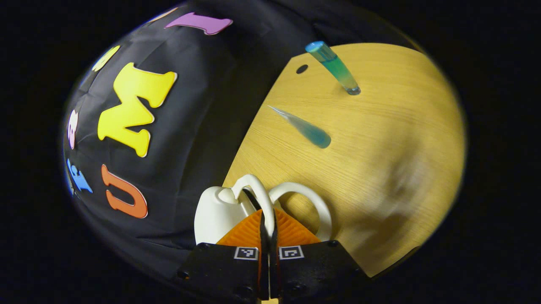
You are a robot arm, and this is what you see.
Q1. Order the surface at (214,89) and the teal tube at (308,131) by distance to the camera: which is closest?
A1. teal tube at (308,131)

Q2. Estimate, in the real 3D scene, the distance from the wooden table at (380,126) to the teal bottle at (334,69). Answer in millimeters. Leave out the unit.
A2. 127

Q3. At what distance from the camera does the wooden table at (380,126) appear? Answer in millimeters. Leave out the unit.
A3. 156

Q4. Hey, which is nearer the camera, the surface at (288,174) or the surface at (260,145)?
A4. surface at (288,174)

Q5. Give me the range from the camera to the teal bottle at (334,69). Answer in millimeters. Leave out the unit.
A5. 159

